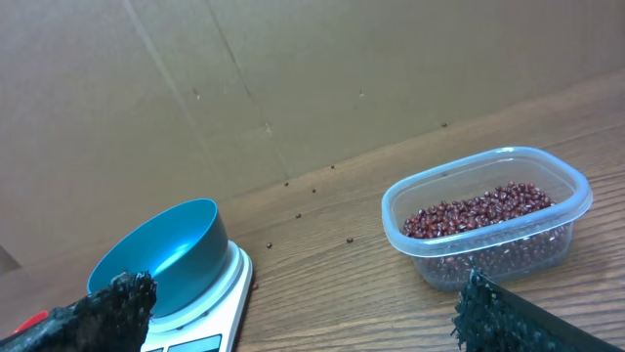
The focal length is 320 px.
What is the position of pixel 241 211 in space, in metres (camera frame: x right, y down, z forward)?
(-0.132, 0.072, 0.612)

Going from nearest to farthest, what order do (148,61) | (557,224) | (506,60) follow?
(557,224)
(506,60)
(148,61)

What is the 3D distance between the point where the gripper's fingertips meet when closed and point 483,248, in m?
0.193

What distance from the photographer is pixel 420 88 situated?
0.560m

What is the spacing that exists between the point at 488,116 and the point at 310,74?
1.057 ft

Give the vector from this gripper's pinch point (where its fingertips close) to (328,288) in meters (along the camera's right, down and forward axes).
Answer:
(0.021, 0.092, 0.256)

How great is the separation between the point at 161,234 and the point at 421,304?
35.9cm

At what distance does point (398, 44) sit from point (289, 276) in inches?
16.18

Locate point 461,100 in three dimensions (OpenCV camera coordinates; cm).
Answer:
(27.0, -13.3, 56.3)

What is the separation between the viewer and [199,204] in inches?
17.41

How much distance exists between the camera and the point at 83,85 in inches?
24.09

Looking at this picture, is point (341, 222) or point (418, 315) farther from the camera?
point (341, 222)

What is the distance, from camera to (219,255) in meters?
0.371

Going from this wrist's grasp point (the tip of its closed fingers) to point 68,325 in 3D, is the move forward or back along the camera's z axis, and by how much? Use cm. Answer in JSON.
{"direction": "back", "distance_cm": 3.1}

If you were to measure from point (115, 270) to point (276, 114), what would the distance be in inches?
14.26

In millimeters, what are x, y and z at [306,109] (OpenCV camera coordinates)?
(-7, -123, 595)

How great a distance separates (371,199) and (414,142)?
0.575ft

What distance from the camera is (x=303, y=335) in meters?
0.310

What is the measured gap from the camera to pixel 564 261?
269 mm

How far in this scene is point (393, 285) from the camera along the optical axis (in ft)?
1.049

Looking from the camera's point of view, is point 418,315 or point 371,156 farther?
point 371,156

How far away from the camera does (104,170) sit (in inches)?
27.28

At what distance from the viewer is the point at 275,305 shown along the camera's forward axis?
360 millimetres

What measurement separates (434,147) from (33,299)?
2.729 ft

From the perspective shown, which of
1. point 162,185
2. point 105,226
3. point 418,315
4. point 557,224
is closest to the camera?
point 557,224

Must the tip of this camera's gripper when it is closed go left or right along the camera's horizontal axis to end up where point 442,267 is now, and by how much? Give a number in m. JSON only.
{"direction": "right", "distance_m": 0.110}

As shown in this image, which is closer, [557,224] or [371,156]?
[557,224]
